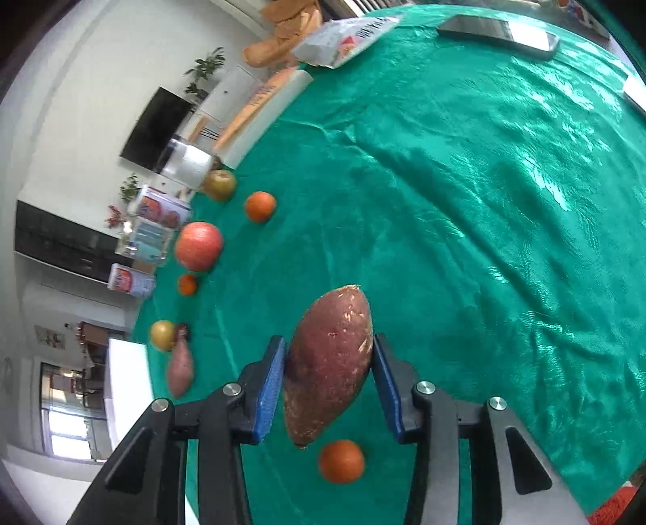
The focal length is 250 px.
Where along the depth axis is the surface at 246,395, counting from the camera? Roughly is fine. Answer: Around 0.07 metres.
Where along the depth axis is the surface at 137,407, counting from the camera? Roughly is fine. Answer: Around 0.34 metres.
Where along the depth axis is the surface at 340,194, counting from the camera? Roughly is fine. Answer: Around 0.19 metres.
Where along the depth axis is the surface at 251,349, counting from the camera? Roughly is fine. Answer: Around 0.21 metres.
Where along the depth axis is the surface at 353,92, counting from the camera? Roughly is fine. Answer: Around 0.22 metres.
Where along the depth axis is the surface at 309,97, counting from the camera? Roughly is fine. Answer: Around 0.28 metres.
